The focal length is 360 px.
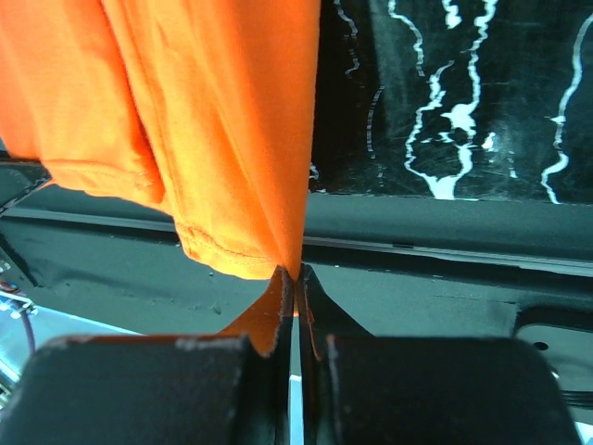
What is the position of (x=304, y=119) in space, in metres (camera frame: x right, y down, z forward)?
(0.001, -0.036, 0.123)

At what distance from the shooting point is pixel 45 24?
167 mm

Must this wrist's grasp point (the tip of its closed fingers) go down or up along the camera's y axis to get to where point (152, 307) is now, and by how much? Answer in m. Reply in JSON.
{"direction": "down", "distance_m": 0.048}

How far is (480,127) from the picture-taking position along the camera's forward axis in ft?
0.411

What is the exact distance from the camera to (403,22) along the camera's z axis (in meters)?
0.115

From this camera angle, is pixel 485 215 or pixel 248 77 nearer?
pixel 248 77

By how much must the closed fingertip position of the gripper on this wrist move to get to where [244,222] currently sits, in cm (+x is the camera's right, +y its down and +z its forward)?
(-2.3, -2.1, 1.2)

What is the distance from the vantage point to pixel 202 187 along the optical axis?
0.545ft

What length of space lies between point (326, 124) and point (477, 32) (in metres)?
0.060

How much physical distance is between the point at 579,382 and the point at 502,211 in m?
0.090

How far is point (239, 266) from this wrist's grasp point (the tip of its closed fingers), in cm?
3.8

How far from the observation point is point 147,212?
246mm

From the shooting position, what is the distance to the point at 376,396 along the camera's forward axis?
0.031 metres

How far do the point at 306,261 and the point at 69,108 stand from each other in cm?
15.0

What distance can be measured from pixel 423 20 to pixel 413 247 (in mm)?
105

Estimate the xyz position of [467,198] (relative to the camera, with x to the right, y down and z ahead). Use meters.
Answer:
(0.066, -0.011, 0.142)

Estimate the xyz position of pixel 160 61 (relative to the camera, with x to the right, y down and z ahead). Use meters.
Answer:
(-0.057, -0.068, 0.148)

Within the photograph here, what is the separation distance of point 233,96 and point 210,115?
0.026 meters

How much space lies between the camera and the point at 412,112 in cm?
13.1

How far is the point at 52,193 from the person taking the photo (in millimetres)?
277

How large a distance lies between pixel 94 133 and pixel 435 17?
171 mm

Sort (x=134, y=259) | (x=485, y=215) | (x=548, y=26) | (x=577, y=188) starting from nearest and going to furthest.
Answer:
(x=548, y=26), (x=577, y=188), (x=485, y=215), (x=134, y=259)

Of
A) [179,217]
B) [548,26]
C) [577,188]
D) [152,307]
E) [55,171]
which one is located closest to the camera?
[548,26]

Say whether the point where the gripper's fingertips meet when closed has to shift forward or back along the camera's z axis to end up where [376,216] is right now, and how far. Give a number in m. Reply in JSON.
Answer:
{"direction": "forward", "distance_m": 0.032}

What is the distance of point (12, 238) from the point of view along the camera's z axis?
33.2 centimetres

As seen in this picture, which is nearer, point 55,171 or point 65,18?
point 65,18

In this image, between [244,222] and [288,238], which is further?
[244,222]
